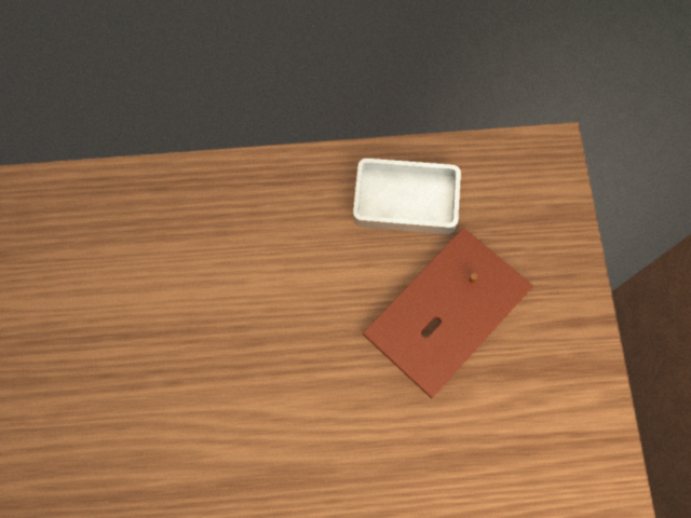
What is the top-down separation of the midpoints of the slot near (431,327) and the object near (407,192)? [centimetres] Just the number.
14.2
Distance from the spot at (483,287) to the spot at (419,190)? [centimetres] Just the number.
12.5
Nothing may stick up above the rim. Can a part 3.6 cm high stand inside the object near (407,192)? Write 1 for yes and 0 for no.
0
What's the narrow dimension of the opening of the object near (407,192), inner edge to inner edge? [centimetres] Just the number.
6.1
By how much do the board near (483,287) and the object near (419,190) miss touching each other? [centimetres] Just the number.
0.6
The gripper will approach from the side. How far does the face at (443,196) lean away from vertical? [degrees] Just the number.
90
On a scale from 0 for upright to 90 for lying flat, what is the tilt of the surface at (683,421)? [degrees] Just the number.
0
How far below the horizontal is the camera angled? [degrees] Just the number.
72
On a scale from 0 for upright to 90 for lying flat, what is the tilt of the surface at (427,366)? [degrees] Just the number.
90
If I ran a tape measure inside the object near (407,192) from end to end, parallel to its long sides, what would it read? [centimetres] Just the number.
9.9
